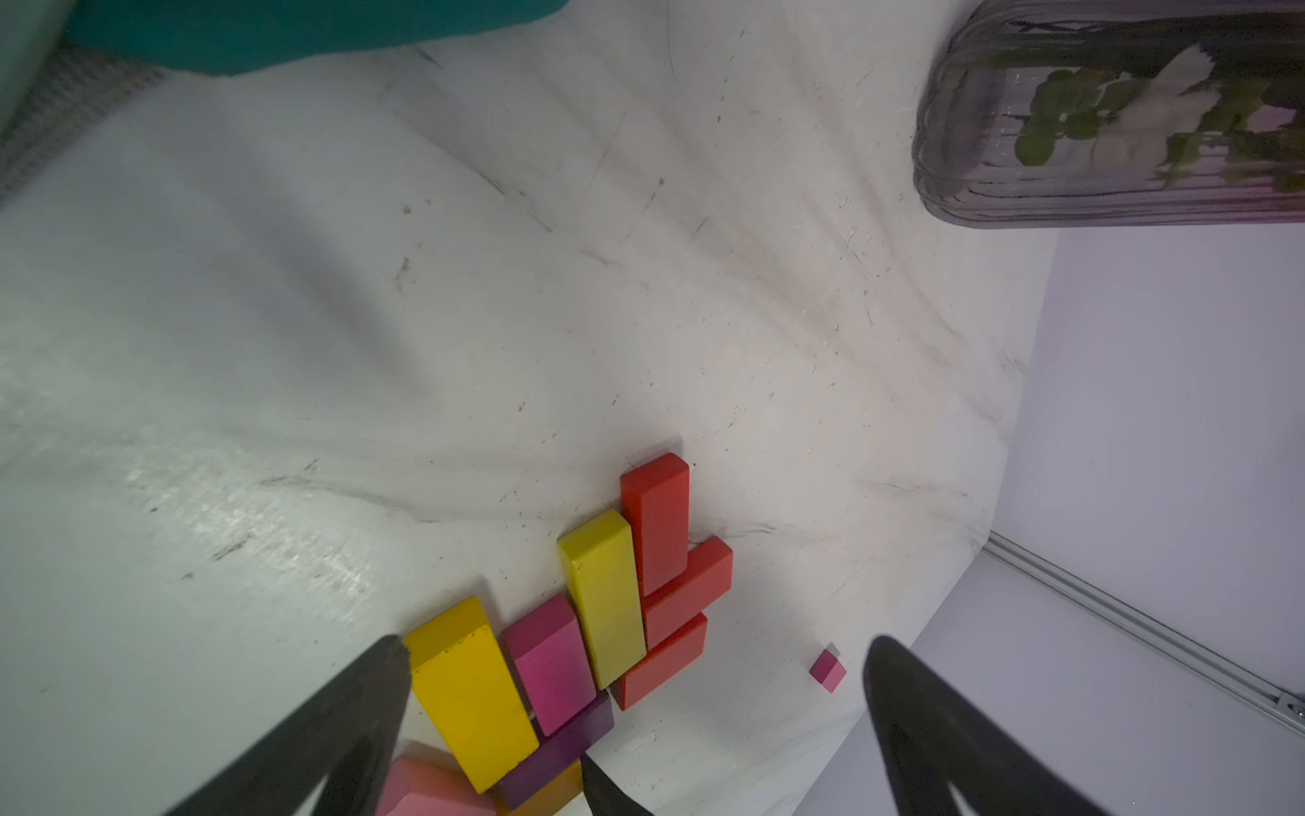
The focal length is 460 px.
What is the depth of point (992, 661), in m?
0.759
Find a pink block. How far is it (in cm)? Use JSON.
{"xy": [546, 644], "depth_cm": 18.7}
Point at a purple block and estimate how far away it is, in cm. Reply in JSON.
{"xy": [591, 723], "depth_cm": 23.1}
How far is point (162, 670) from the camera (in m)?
0.123
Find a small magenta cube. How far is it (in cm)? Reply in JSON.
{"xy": [826, 670], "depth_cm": 46.7}
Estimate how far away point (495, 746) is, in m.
0.192
